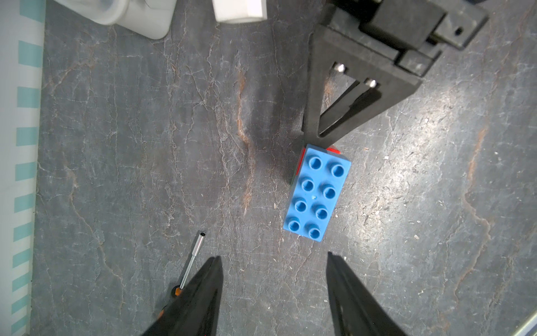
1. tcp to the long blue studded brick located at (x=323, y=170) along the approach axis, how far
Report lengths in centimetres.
5.4 cm
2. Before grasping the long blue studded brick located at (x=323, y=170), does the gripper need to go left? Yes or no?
No
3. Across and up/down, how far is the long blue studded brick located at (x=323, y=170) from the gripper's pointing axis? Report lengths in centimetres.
Right 3.7 cm and up 2.4 cm
